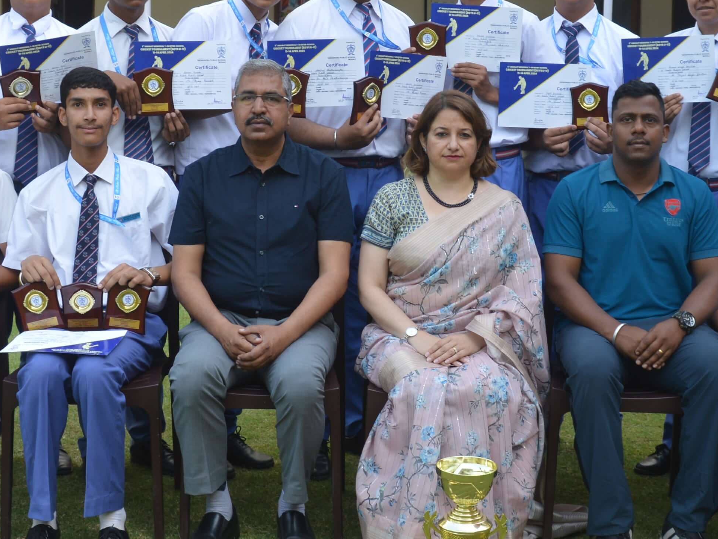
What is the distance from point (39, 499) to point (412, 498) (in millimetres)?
1206

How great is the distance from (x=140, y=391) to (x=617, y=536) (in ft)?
5.38

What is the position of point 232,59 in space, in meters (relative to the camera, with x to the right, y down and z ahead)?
(-0.47, -0.79, 4.97)

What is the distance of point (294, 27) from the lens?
5336mm

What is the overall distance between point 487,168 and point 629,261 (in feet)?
1.94

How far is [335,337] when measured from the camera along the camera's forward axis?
15.4 feet

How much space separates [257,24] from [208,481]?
1.88m

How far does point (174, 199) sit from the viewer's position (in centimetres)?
491

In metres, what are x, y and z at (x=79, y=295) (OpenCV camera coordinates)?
(-0.93, 0.08, 4.49)

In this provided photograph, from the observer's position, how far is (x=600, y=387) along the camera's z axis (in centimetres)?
438

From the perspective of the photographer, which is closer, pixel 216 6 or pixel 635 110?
pixel 635 110

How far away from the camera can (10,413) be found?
457cm

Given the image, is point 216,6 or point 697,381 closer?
point 697,381

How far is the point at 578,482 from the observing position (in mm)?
5368

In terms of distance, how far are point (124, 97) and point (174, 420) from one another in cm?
127

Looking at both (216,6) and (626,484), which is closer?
(626,484)

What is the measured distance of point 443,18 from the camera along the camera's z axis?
16.9 feet

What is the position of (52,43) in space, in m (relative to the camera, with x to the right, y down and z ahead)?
(-1.12, -0.83, 4.89)

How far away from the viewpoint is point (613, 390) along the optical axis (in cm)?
441

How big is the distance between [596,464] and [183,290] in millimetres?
1519

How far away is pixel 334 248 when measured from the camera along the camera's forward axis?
15.3ft
